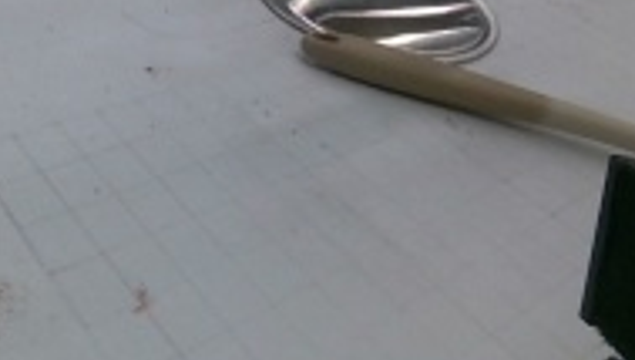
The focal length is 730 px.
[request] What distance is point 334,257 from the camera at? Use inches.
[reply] 10.8
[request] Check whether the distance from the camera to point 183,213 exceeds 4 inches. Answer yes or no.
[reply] yes
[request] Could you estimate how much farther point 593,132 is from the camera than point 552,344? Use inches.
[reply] 3.8
